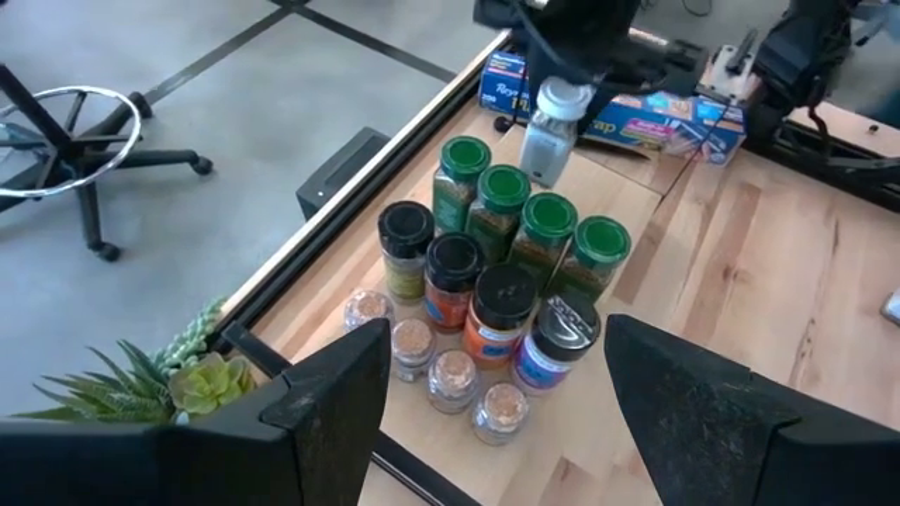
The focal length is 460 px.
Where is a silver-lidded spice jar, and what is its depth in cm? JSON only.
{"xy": [452, 371], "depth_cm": 34.1}
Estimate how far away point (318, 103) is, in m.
1.79
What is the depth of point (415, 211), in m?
0.36
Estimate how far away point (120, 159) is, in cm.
137.5
